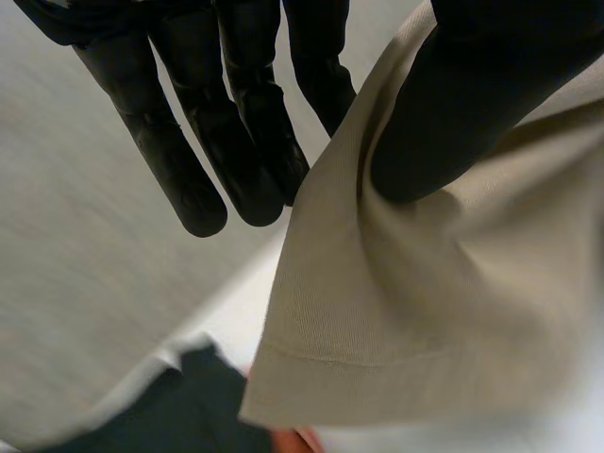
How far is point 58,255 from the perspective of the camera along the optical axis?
1.757ft

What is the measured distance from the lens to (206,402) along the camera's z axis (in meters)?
0.328

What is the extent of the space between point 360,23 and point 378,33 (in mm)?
47

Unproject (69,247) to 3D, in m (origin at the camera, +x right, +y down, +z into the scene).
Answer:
(-0.343, 0.027, 0.540)

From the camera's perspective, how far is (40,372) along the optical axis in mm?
550

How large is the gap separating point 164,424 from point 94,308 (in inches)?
12.83

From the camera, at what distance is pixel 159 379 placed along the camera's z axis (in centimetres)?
37.8

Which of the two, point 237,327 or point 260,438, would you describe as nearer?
point 260,438

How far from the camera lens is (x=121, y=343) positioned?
59.7cm

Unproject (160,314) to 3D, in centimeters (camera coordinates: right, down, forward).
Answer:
(-23.8, 14.3, 61.9)

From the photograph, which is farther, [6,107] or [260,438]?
[6,107]

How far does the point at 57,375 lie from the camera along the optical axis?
56.2 centimetres

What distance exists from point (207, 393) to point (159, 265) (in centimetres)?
31.4

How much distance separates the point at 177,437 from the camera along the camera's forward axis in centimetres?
30.1

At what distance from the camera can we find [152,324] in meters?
0.615

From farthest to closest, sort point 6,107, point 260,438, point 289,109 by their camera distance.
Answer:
point 289,109
point 6,107
point 260,438

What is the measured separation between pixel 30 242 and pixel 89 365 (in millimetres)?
213

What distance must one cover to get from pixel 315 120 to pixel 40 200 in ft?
1.547

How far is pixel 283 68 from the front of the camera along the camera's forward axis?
0.669 metres

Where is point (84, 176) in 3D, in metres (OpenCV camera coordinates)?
(-0.316, -0.078, 0.532)

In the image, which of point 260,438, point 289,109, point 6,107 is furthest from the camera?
point 289,109

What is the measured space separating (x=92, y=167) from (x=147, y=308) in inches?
9.32

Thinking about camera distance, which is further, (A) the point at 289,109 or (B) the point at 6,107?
(A) the point at 289,109
